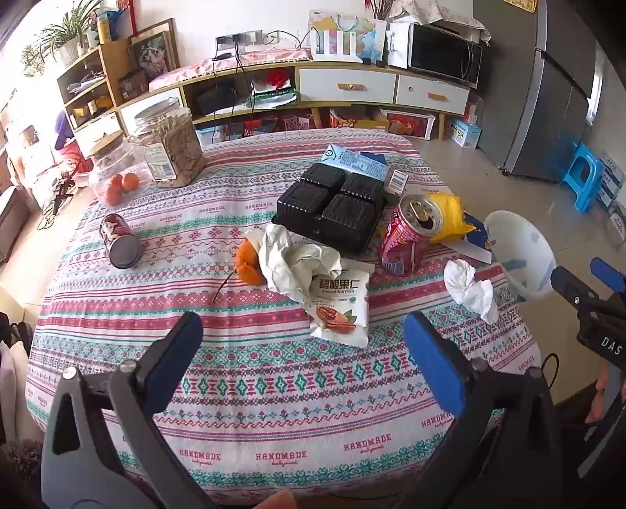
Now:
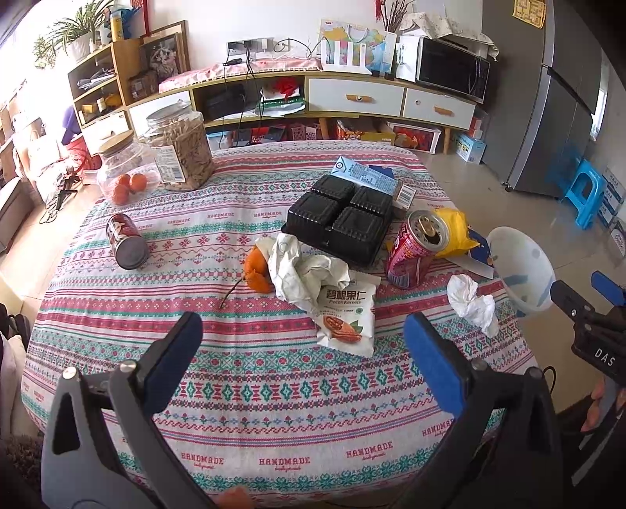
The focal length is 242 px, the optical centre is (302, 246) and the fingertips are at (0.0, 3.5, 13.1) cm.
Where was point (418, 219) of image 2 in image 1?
[410, 204]
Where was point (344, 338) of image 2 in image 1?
[338, 328]
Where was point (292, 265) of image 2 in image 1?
[282, 256]
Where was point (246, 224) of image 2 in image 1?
[238, 217]
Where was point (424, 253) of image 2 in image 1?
[417, 238]
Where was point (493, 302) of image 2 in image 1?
[492, 287]
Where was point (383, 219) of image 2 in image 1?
[375, 205]
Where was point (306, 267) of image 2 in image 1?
[297, 257]
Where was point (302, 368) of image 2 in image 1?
[296, 360]
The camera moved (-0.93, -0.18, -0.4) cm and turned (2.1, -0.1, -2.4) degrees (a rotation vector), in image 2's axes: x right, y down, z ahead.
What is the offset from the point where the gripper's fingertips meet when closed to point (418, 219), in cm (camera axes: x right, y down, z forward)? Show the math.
In image 1: (410, 204)
Lens distortion: small
Corrected for the turn = (410, 204) rotated by (-2.1, 0.1, 2.4) degrees = (411, 218)
Parallax in x = 411 - 418 = -7 px, too small to triangulate
Depth: about 21.2 cm
Right of the camera: about 11.2 cm
Down from the camera: about -2.5 cm
From the fingertips = (right, down, depth) - fingertips = (11.2, -2.5, 21.2) - (0.0, 3.5, 13.1) = (11.2, -6.0, 8.1) cm
Between the fingers? no
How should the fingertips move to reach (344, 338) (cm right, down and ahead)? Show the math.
In image 1: (338, 328)
Lens distortion: small
Corrected for the turn = (338, 328) rotated by (-2.1, 0.1, 2.4) degrees = (335, 340)
Parallax in x = 335 - 344 = -9 px, too small to triangulate
Depth: about 19.9 cm
Right of the camera: about 3.7 cm
Down from the camera: about 8.1 cm
From the fingertips = (right, down, depth) - fingertips = (3.7, 8.1, 19.9) - (0.0, 3.5, 13.1) = (3.7, 4.6, 6.8) cm
Between the fingers? no
